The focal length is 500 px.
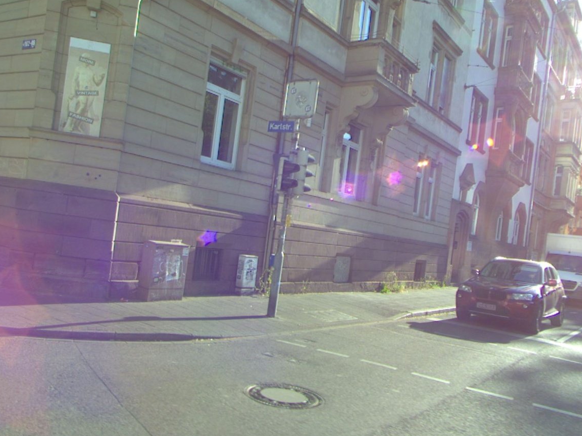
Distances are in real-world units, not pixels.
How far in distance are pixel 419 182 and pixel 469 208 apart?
256 cm

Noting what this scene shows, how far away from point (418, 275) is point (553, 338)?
26.2 feet

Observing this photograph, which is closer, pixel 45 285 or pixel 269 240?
pixel 45 285

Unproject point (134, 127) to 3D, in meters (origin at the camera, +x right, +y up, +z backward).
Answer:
(-2.68, 1.49, -8.46)

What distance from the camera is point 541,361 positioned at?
832 cm

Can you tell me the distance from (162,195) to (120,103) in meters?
1.76

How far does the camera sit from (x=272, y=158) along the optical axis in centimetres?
1152

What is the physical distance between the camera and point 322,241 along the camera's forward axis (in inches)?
515

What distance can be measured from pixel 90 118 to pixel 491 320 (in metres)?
11.0

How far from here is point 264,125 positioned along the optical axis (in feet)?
36.7

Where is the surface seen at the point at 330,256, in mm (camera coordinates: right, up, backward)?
(1035, -994, -13492)

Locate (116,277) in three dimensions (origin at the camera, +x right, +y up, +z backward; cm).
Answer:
(-294, -96, -829)

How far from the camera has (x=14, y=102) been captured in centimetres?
825

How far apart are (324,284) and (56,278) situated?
23.4 feet

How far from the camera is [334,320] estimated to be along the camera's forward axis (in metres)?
9.80

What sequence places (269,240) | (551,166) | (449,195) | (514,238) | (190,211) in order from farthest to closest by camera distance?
(551,166) → (514,238) → (449,195) → (269,240) → (190,211)

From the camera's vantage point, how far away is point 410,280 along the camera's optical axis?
18.3 metres

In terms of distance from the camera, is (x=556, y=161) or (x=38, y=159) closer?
(x=38, y=159)

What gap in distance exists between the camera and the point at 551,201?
1440 inches

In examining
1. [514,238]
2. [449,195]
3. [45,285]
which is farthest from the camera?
[514,238]

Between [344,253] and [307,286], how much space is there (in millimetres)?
1915

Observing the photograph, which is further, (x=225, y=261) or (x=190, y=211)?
(x=225, y=261)

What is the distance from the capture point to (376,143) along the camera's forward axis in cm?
1485
